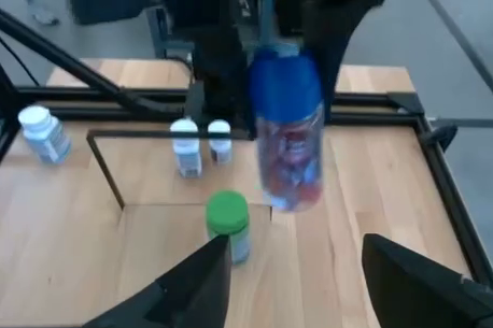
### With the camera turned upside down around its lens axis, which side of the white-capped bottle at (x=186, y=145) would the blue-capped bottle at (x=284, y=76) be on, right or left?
left

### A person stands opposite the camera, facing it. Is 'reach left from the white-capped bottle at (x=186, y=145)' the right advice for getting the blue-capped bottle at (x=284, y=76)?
yes

